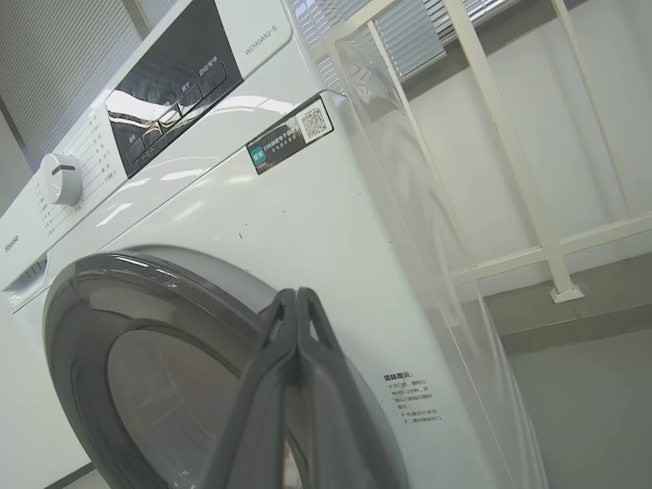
* **deeper of the spot at (77, 357) and the spot at (634, 214):** the spot at (634, 214)
* **nearer item, the spot at (208, 238) vs the spot at (606, 195):** the spot at (208, 238)
* **distance camera to the spot at (498, 37):** 82.3 centimetres
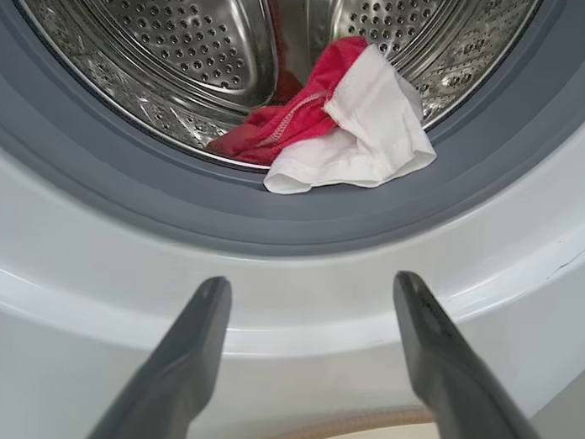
* **deeper of the spot at (368, 179) and the spot at (382, 359):** the spot at (382, 359)
* **distance camera to the spot at (188, 240):** 22.2 centimetres
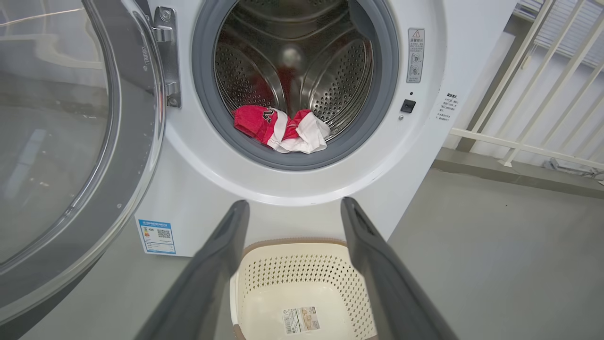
* **deeper of the spot at (481, 130) and the spot at (522, 244):** the spot at (481, 130)
* **distance camera to the spot at (363, 327):** 44.1 centimetres
